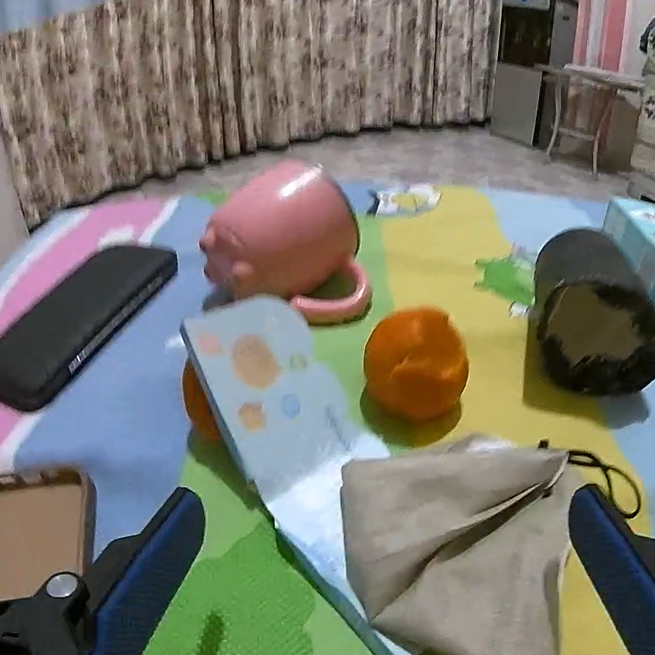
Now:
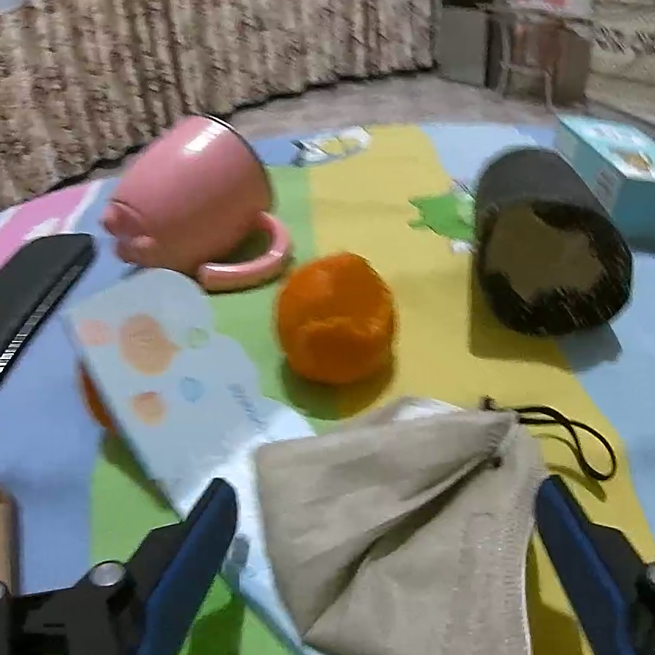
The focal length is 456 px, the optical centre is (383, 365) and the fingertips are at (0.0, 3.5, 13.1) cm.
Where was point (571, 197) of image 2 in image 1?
[620, 278]
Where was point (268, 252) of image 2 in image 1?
[351, 294]
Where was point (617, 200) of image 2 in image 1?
out of view
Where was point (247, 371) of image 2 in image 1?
[338, 397]
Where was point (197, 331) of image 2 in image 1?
[298, 356]
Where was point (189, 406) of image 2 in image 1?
[288, 420]
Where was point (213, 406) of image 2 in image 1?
[307, 423]
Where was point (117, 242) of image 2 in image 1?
[206, 263]
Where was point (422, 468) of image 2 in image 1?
[489, 490]
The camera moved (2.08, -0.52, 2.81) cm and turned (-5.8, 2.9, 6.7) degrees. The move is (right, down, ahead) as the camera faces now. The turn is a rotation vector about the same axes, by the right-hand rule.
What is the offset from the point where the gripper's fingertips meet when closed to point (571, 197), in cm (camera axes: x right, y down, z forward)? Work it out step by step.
Same point in image 1: (620, 278)
Lens distortion: too large to triangulate
Depth ≈ 15.0 cm
Right of the camera ≈ 7.0 cm
Down from the camera ≈ -6.2 cm
From the fingertips = (right, down, depth) - fingertips = (7.0, -6.2, 15.0) - (0.0, 3.5, 13.1) = (7.0, -9.7, 1.9) cm
Is that point where the fingertips would close? no
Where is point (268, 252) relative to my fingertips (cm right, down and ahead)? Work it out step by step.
Same point in image 1: (351, 294)
Lens distortion: too large to triangulate
Depth ≈ 22.1 cm
Right of the camera ≈ -5.8 cm
Down from the camera ≈ -5.7 cm
From the fingertips = (right, down, depth) - fingertips = (-5.8, -5.7, 22.1) - (0.0, 3.5, 13.1) = (-5.8, -9.2, 9.0) cm
Is that point where the fingertips would close? no
